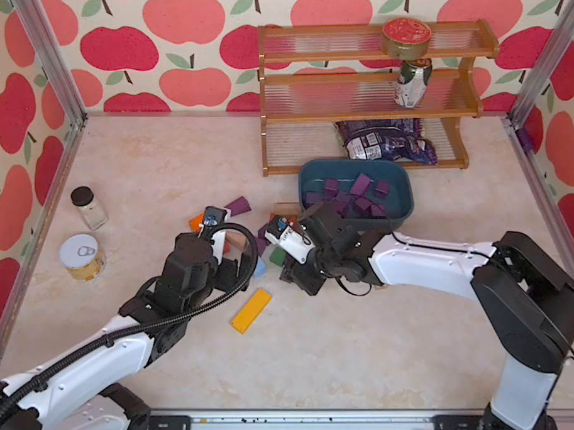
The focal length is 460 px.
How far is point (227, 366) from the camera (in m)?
0.83
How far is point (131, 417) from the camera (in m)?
0.65
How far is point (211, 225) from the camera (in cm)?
72.5
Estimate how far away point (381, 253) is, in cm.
64.6
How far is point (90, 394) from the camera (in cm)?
51.9
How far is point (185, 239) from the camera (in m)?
0.68
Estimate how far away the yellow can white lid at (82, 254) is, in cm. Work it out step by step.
Opposite edges: (65, 237), (99, 272)
True size ≈ 10.0 cm
Apparent size = √((99 − 65)² + (272 − 237)²) = 49 px
Depth = focal length × true size / apparent size = 460 × 10.0 / 49 = 93.9 cm
